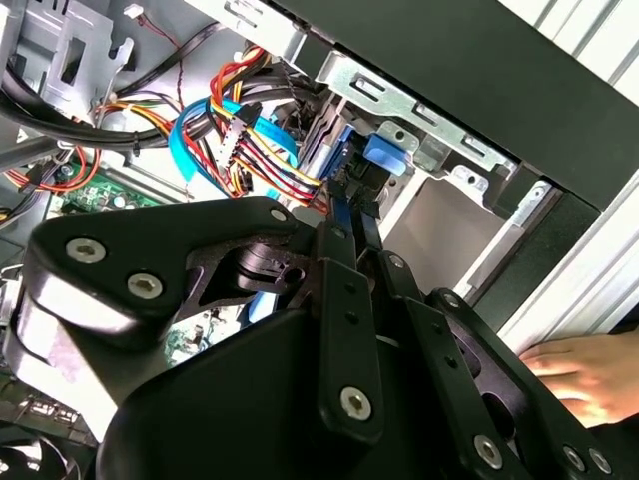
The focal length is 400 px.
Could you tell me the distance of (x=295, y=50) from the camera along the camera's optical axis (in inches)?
5.18

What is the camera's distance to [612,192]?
0.150 meters

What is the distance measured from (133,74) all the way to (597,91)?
0.282 m

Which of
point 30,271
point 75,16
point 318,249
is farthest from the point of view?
point 75,16

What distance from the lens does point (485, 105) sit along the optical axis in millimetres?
137

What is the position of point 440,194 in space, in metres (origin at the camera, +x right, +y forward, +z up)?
(0.084, 0.270, 0.030)

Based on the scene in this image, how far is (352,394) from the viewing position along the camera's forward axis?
0.218ft

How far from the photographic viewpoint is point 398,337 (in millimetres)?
98

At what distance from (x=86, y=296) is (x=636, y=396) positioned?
0.468 m

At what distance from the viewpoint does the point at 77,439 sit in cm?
34.2

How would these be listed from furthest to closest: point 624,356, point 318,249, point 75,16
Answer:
point 624,356 > point 75,16 > point 318,249

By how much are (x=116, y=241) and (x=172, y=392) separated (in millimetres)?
32

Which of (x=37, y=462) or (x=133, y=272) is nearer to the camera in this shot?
(x=133, y=272)

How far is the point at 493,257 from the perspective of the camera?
16.6 cm

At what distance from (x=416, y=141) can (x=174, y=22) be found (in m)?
0.213

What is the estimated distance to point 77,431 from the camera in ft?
1.145

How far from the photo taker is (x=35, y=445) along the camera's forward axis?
12.90 inches

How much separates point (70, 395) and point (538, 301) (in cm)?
40.7

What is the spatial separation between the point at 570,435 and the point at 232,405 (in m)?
0.073

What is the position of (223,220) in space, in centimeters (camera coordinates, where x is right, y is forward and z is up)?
(-2.3, 9.8, 0.4)

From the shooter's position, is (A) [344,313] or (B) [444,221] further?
(B) [444,221]

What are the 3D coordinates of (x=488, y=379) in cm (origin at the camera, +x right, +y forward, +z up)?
(4.5, 10.2, -3.7)

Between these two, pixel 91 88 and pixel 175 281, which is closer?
pixel 175 281
